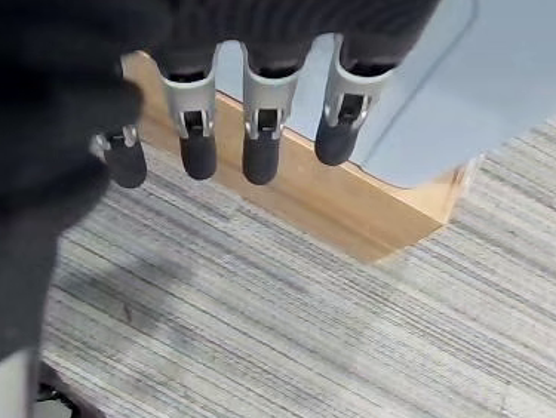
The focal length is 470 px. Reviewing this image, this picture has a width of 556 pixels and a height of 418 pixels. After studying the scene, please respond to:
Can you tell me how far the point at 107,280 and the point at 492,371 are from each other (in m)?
0.56

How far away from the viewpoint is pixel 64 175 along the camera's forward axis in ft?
0.21

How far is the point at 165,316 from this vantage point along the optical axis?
1.918ft

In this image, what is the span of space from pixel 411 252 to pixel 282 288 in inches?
8.50

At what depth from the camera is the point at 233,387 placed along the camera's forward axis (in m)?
0.58

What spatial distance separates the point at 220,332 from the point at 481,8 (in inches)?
17.45

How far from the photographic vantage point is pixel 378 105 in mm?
454

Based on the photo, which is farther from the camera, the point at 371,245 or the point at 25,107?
the point at 371,245

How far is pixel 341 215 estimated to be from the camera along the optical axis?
624 mm

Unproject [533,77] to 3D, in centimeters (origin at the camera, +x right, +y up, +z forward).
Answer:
(18.2, 9.5, 38.1)

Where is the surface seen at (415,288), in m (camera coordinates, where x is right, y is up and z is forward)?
(0.198, -0.118, 0.724)

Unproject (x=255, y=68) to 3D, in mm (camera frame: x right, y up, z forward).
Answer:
(-8, 45, 153)

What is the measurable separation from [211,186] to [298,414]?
328 mm

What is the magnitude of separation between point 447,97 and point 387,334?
1.233 feet

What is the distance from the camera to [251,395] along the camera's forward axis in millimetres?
590

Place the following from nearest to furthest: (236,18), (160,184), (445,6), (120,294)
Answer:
(236,18), (445,6), (120,294), (160,184)

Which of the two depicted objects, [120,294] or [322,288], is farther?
[322,288]

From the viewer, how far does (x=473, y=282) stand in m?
0.76

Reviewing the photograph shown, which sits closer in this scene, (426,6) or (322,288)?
(426,6)

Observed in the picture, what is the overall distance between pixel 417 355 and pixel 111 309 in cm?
42.8

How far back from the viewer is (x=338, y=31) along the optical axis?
0.300 feet

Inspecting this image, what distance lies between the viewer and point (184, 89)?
16.1 centimetres

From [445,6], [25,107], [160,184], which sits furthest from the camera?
[160,184]
